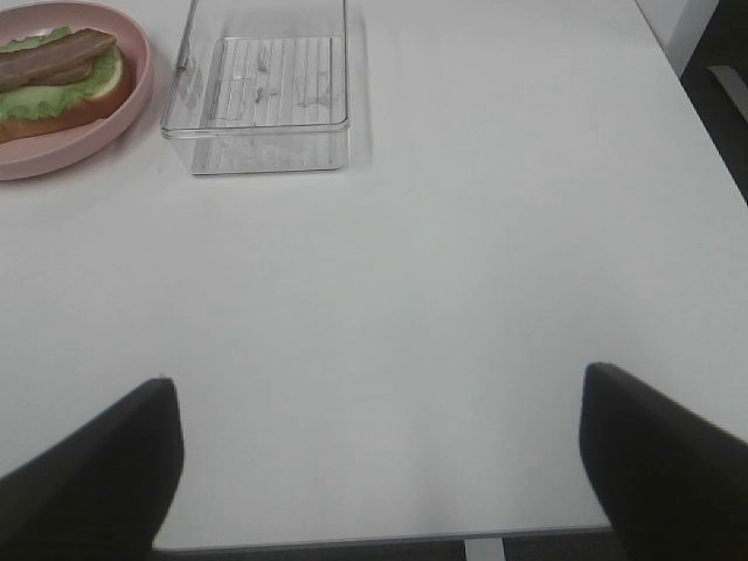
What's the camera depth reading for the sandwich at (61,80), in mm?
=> 467 millimetres
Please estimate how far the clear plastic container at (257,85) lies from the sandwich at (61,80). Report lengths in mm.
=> 152 millimetres
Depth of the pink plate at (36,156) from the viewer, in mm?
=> 423 millimetres
